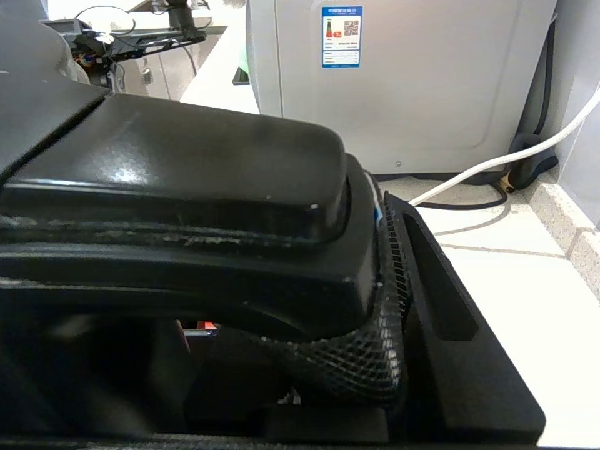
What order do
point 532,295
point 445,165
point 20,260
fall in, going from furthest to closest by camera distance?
1. point 445,165
2. point 532,295
3. point 20,260

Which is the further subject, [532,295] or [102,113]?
[532,295]

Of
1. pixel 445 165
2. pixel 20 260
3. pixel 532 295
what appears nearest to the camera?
pixel 20 260

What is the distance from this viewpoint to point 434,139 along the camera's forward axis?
21.62 inches

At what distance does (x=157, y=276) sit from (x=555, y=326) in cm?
45.4

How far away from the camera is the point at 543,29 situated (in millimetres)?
483

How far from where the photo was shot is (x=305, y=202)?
2.46 inches

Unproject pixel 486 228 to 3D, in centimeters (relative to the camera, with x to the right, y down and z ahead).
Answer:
(24.3, 0.5, 51.5)

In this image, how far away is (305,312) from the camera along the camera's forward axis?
0.062 meters

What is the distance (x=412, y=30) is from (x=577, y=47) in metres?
0.205

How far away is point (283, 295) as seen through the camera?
0.200 ft

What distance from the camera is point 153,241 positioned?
0.199ft

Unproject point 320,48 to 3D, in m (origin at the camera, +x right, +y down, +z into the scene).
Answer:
(0.024, -0.210, 0.476)

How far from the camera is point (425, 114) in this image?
0.529 meters

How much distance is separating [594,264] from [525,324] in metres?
0.106

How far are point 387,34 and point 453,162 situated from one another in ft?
0.666

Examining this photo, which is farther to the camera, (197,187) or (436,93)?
(436,93)

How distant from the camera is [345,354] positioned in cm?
6.6

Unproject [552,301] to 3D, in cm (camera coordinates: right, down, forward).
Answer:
(27.3, 8.3, 42.3)

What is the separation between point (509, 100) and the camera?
0.525m

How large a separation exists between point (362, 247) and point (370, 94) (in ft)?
1.583

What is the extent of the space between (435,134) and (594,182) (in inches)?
7.68

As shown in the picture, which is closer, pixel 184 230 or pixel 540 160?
pixel 184 230
